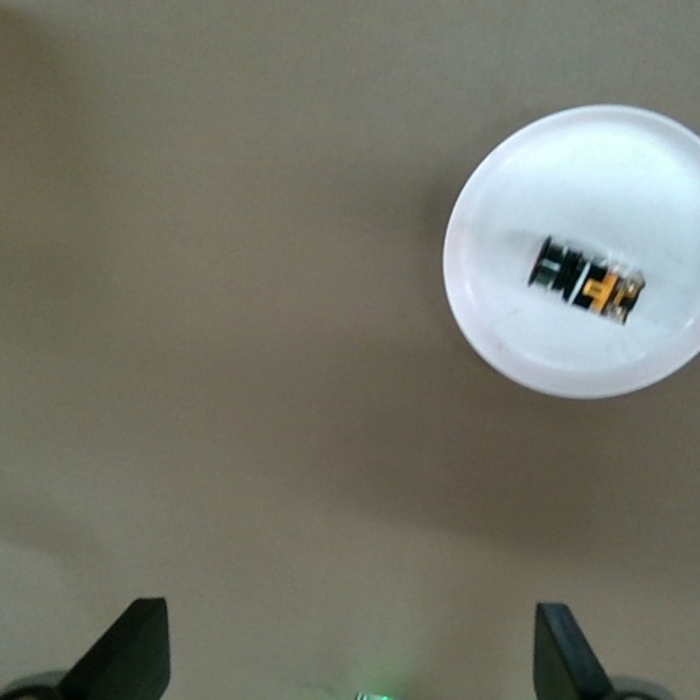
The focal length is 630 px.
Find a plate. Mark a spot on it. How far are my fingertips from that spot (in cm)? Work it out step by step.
Where the fingertips would meet: at (357, 618), depth ≈ 16.4 cm
Plate: at (524, 340), depth ≈ 43.7 cm
Ahead = object depth - fingertip depth = 43.7 - 16.4 = 27.3 cm
Right of the fingertips ≈ 9.9 cm
Down from the fingertips ≈ -9.5 cm
Distance = √(ahead² + right² + down²) = √(27.3² + 9.9² + (-9.5)²) = 30.6 cm
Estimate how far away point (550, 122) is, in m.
0.373
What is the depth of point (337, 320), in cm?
46.9
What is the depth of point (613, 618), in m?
0.518
